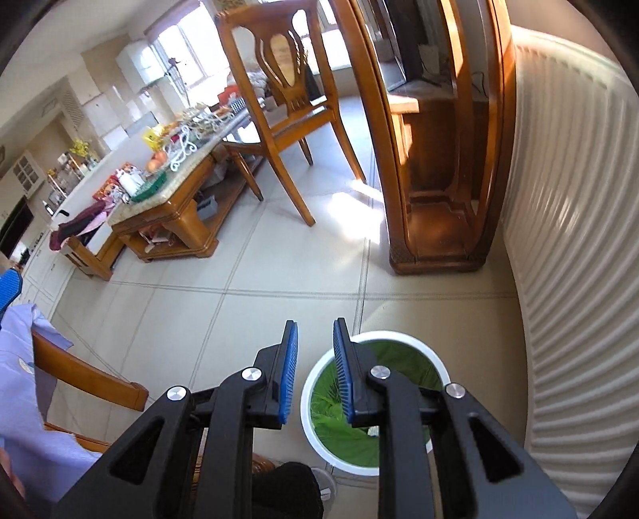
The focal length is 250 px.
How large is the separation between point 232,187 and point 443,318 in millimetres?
1382

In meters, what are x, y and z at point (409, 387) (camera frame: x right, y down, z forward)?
(0.031, 0.038, 0.067)

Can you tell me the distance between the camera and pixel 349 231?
100.2 centimetres

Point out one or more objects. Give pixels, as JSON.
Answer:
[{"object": "bin", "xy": [433, 361]}]

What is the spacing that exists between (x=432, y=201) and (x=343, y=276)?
47.6 centimetres

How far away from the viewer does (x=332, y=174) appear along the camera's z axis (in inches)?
51.12

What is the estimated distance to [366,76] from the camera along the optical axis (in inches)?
13.69

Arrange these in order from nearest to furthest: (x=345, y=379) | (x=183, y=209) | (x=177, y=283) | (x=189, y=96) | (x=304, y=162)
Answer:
(x=345, y=379), (x=183, y=209), (x=177, y=283), (x=304, y=162), (x=189, y=96)

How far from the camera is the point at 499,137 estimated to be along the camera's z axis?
0.388 metres

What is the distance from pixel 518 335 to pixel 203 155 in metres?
1.574

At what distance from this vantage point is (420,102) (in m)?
0.658

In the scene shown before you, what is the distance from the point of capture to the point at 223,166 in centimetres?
149.9

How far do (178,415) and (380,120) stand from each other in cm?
52.9

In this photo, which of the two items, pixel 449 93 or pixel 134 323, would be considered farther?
pixel 134 323

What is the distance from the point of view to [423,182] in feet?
2.927

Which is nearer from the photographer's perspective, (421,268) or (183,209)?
(421,268)

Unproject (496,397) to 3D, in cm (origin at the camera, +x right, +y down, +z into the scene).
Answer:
(50.8, 36.0, 46.6)

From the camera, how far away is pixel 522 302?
47.6 cm
